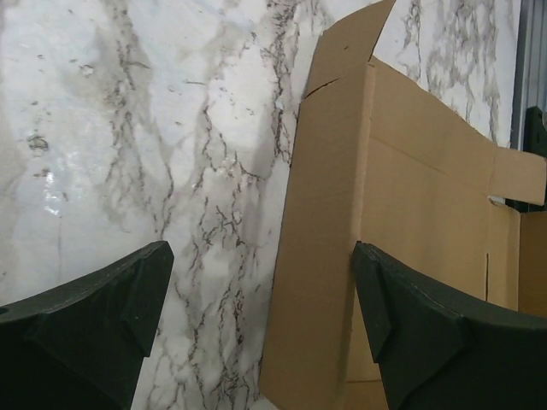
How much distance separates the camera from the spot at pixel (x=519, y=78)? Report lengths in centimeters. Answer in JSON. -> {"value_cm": 44.0}
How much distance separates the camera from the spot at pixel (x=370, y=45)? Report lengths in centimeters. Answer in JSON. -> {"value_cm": 18.9}
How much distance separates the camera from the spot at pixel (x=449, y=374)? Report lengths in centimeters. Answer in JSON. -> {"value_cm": 6.9}
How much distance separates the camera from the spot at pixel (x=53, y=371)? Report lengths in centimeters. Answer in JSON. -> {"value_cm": 7.1}
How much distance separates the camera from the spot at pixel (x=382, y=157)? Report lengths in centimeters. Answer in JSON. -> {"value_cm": 24.9}
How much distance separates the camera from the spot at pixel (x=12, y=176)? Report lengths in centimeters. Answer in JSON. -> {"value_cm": 13.8}
